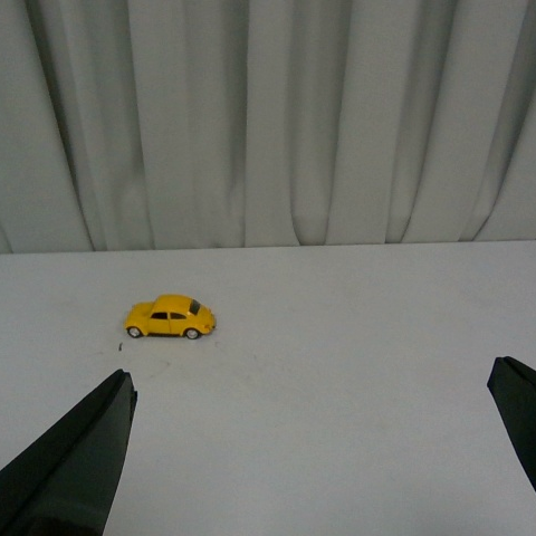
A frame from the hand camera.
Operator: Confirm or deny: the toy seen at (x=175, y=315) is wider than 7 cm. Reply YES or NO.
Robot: NO
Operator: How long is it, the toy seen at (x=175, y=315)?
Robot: Approx. 9.6 cm
